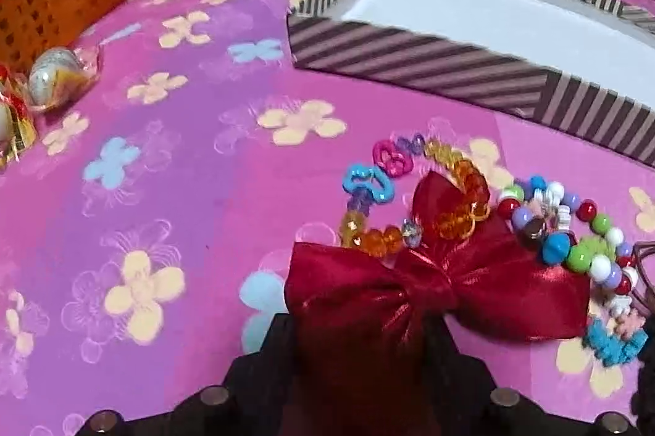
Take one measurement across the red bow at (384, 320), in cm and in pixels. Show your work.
Real span ≈ 8.4 cm
Opposite edges: (301, 368), (519, 243)
Span in the image = sqrt((519 - 301)^2 + (368 - 243)^2) = 251 px
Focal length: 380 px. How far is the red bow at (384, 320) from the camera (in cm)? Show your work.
Depth = focal length * real span / span in the image = 380 * 8.4 / 251 = 12.7 cm
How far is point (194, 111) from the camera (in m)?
0.198
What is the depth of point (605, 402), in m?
0.110
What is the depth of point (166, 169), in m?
0.173
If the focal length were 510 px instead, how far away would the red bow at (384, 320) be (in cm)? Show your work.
Depth = focal length * real span / span in the image = 510 * 8.4 / 251 = 17.1 cm
